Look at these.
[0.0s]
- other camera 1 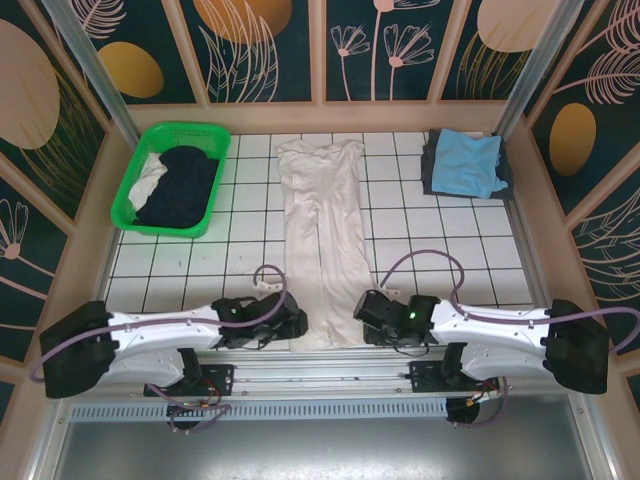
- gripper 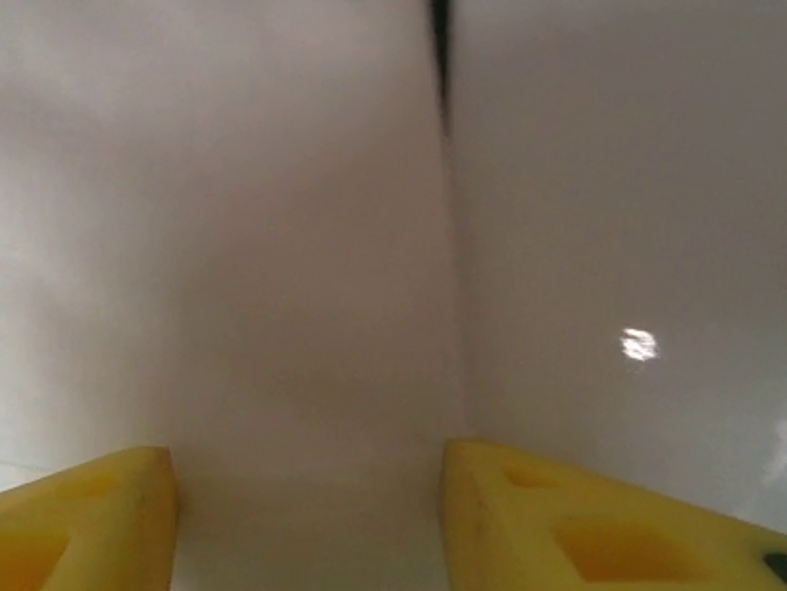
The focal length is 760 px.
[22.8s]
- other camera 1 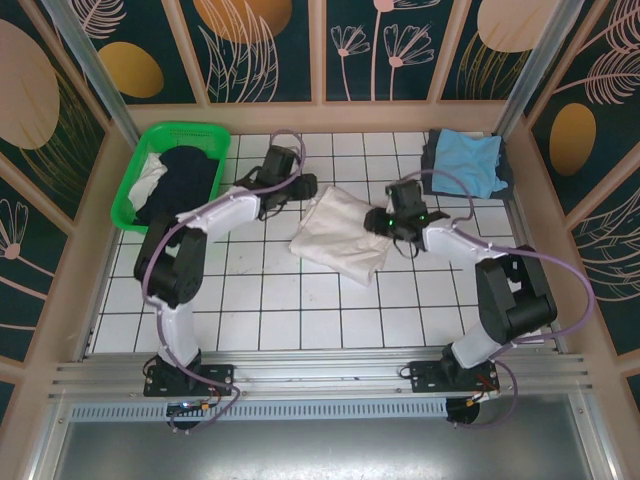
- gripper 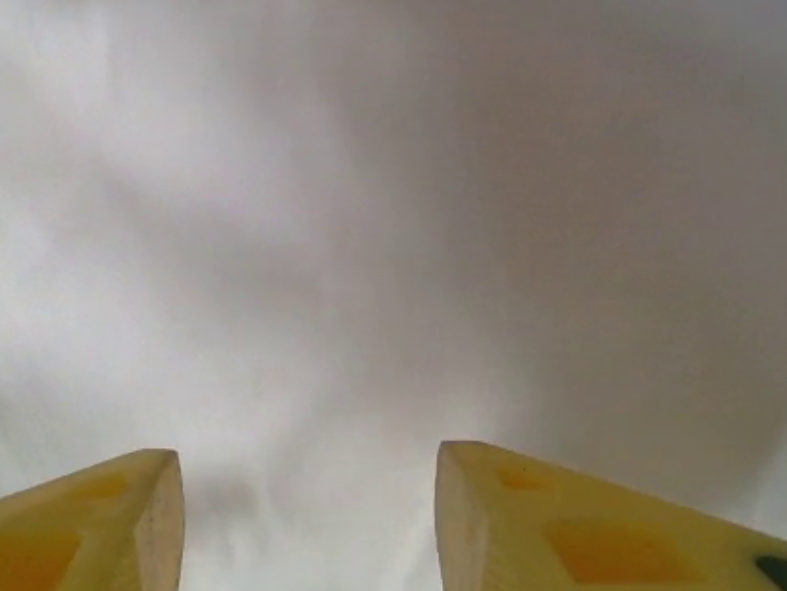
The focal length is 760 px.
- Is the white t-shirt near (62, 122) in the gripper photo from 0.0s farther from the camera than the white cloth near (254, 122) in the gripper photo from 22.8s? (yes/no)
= no
